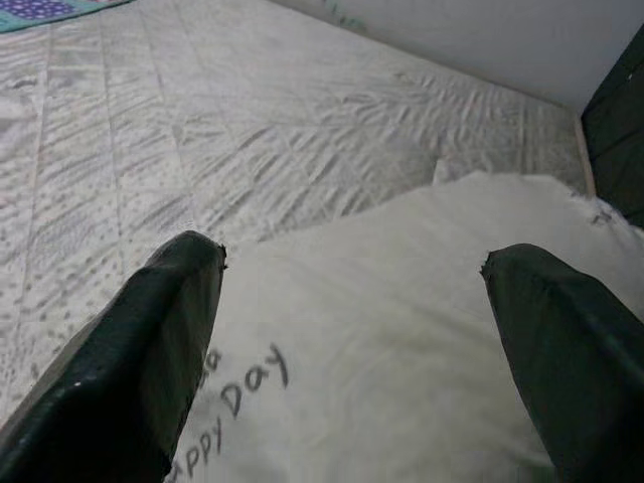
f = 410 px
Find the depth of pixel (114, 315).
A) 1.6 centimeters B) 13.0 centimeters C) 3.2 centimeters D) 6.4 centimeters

D

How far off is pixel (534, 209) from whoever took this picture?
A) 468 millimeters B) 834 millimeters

A

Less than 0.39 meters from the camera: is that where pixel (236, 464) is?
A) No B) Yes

B

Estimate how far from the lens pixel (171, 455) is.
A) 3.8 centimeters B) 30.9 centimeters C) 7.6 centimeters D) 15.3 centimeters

C

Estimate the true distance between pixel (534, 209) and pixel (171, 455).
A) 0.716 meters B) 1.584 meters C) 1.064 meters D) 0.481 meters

D

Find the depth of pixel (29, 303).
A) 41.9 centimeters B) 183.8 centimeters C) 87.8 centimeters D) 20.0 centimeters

A

